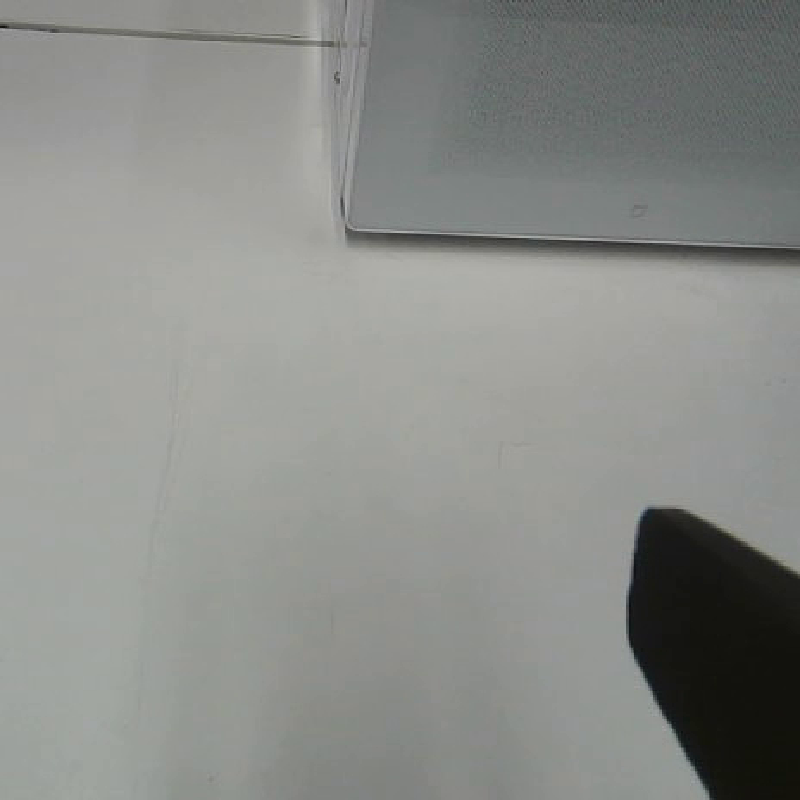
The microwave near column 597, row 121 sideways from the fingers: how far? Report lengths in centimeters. Something like 17.2 centimeters to the right.
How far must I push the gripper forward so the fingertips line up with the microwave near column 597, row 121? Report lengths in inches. Approx. 15.5 inches.
